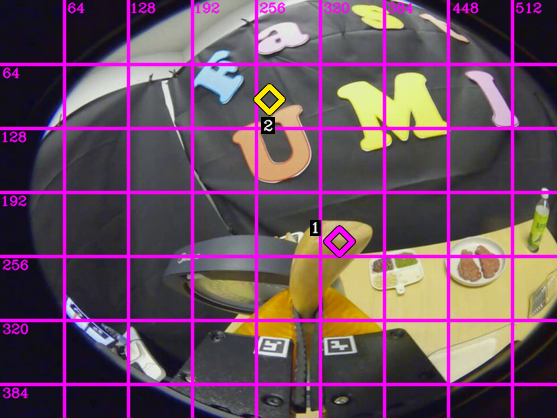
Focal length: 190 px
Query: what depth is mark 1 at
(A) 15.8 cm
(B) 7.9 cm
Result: B
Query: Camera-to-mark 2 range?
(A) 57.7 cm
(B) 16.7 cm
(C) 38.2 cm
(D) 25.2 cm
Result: A
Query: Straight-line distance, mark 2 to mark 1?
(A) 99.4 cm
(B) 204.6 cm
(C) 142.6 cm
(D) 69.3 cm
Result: D
